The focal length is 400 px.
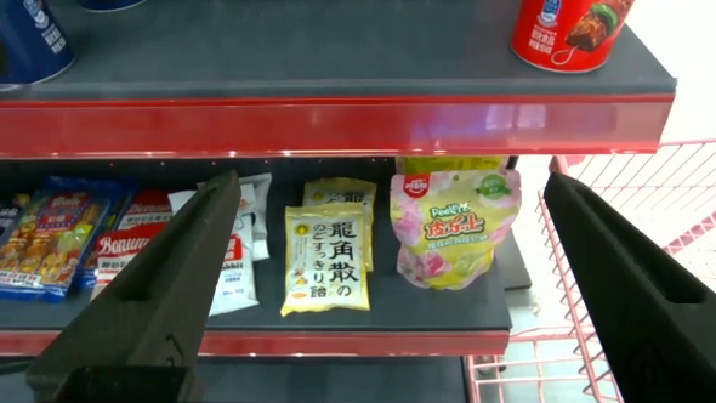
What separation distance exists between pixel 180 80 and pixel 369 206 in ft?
1.54

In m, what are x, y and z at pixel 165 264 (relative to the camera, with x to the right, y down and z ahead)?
(-0.042, 0.014, 0.087)

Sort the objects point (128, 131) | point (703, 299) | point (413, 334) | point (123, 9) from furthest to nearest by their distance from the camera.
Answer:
point (413, 334)
point (123, 9)
point (128, 131)
point (703, 299)

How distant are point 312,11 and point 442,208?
303 millimetres

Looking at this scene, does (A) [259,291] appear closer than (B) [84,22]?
No

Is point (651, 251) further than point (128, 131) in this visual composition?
No

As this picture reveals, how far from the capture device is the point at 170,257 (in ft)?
0.29

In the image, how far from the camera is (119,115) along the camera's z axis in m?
0.27

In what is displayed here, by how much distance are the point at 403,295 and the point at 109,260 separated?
0.48 m

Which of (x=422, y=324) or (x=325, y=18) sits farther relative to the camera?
(x=422, y=324)

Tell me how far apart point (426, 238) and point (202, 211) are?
1.551ft

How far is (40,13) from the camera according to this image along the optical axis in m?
0.26

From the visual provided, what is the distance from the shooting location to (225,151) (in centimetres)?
27.5

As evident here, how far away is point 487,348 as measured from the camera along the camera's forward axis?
659mm

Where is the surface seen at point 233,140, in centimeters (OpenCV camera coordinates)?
(-8.5, -4.2, 27.1)

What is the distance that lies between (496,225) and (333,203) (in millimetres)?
290

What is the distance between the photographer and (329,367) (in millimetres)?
949

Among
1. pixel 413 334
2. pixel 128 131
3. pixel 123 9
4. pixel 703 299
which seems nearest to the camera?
pixel 703 299

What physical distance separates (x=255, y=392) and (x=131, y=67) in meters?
0.84

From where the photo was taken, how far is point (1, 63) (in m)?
0.26

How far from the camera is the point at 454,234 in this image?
54.9 centimetres

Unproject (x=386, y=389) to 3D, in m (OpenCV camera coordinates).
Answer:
(0.067, 0.434, 0.912)

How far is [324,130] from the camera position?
0.885ft
